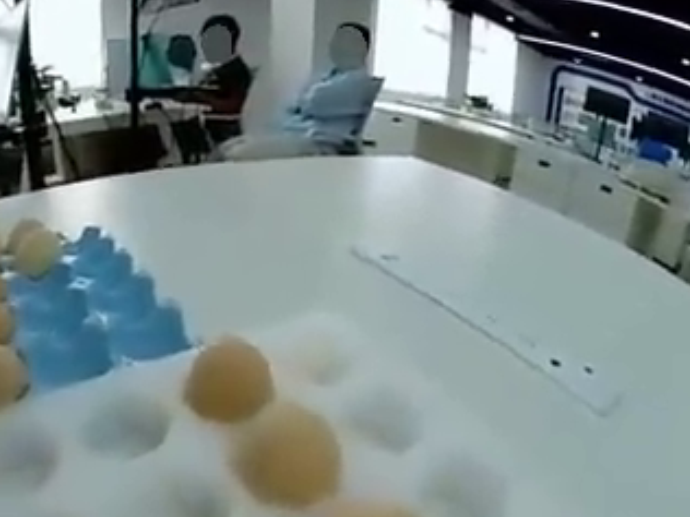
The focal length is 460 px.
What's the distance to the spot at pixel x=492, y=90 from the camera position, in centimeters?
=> Somewhere near 677.6 cm.
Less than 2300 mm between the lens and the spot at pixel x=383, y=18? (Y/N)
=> N.
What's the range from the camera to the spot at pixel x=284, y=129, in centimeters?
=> I'd say 215.8 cm.
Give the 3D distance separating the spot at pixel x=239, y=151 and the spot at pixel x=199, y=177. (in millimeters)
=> approx 1380 mm
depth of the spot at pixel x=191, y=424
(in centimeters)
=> Roughly 17.8 cm.
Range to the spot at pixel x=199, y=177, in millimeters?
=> It's about 724 mm away.
